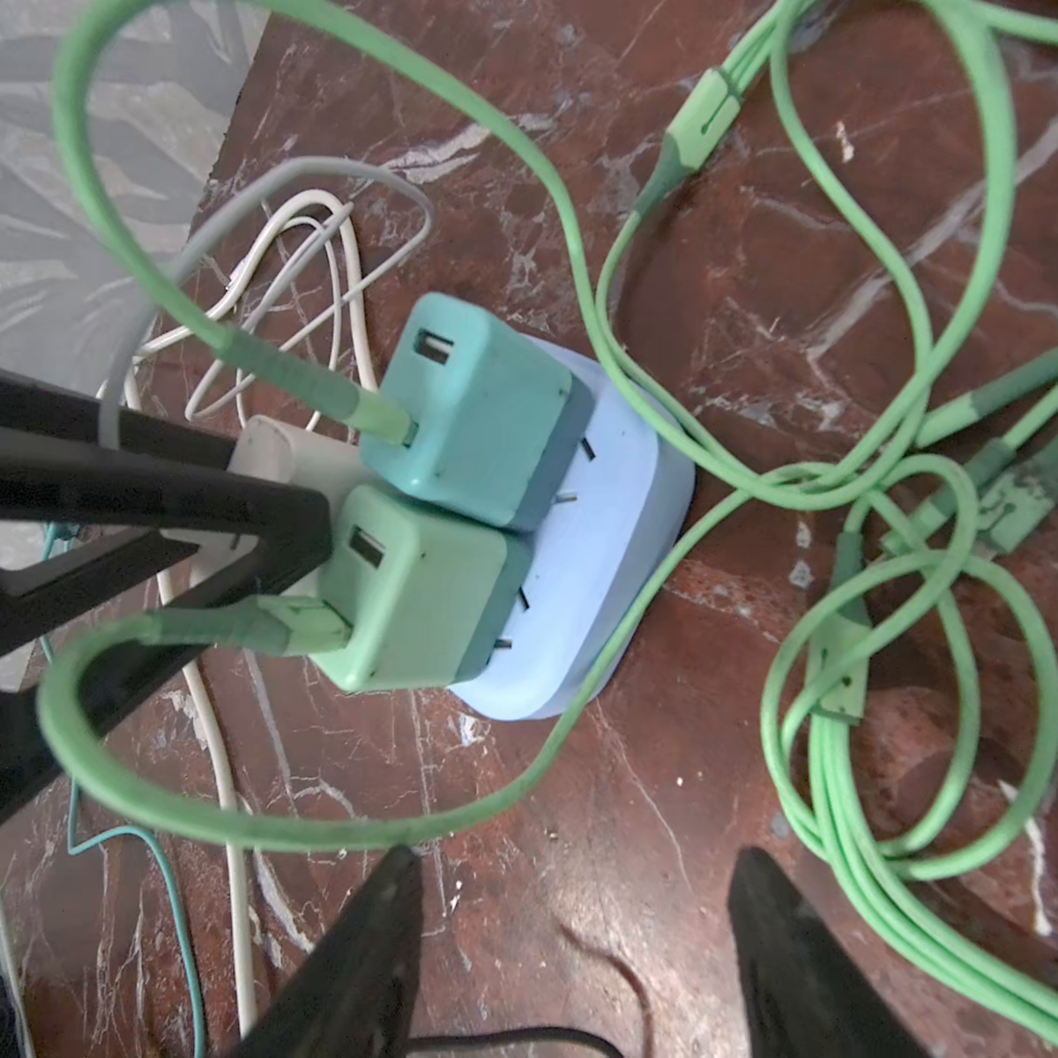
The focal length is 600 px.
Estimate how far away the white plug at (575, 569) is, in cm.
15.2
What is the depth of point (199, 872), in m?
0.283
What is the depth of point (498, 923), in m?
0.190
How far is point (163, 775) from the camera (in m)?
0.315
